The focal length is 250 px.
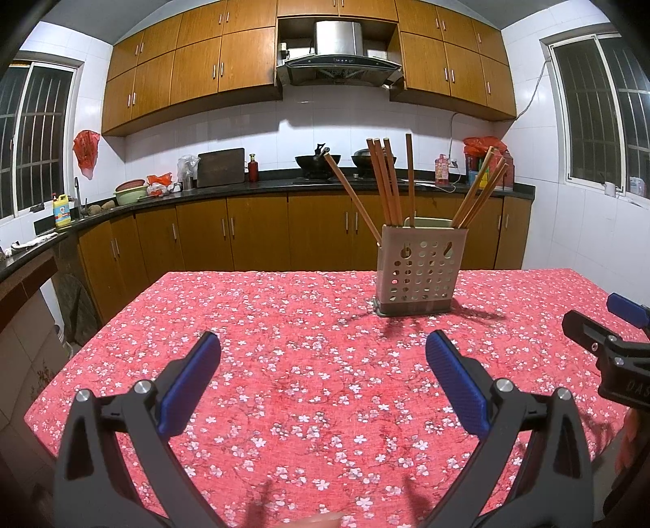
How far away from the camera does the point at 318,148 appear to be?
1.548 meters

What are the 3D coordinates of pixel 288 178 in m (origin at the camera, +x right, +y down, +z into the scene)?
(-0.290, -0.704, 1.928)

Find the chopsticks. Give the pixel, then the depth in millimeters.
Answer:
(386,183), 285 millimeters

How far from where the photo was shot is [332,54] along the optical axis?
1.203 m

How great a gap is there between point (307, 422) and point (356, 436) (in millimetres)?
50

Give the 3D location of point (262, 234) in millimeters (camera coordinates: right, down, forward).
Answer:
(-384, -189, 1516)

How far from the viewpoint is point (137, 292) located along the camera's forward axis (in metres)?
1.423

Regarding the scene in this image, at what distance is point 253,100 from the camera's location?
1.630m

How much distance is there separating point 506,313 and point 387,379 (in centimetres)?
28.0

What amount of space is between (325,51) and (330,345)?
1.938m

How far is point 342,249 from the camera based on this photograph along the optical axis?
1578 mm

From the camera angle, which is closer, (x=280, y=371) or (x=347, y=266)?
(x=280, y=371)

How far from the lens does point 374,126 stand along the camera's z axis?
1819 millimetres

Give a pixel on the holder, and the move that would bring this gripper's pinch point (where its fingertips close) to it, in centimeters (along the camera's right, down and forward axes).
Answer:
[420,270], offset (14.5, -2.7, 22.7)

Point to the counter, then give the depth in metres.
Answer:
[284,365], 0.284 metres

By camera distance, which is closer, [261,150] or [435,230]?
[435,230]

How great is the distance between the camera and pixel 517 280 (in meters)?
0.480

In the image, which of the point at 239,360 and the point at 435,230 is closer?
the point at 239,360

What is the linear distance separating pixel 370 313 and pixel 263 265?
1.285 meters

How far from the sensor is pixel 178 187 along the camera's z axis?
1.822m
